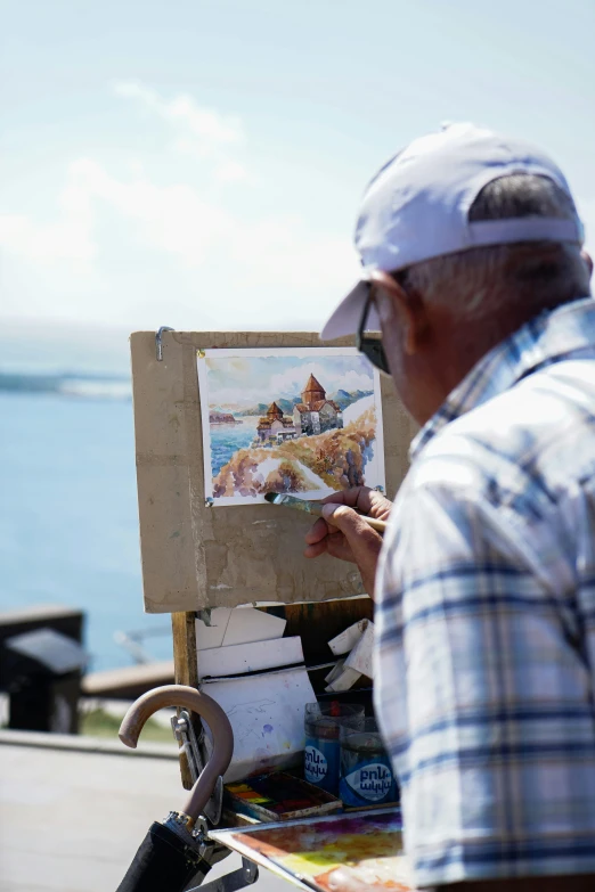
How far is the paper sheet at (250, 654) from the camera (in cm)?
336.3
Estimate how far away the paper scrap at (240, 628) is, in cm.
336.6
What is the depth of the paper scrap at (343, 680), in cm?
341.3
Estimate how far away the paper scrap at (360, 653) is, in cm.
340.6
